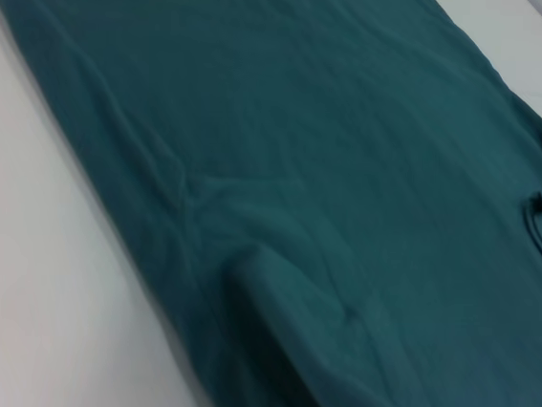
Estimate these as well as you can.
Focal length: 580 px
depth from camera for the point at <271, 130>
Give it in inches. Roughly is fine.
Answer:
14
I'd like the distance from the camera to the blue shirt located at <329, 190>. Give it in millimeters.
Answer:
347
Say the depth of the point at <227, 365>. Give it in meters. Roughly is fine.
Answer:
0.24
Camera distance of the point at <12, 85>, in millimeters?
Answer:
278
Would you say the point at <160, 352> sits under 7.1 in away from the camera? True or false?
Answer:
False
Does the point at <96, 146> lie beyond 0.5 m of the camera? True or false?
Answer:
False
